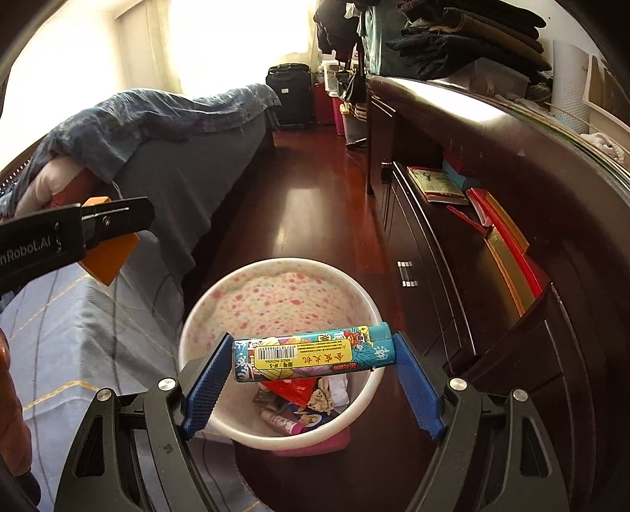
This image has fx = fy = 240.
the point at 180,270 further than 50 inches from cam
Answer yes or no. -> no
What distance is the point at 278,331 from the camera at, in inches? Digits only. -> 16.1
Please compute the straight-line distance between the point at 210,259 and the point at 224,243. Use inches. Digits only. -> 4.2
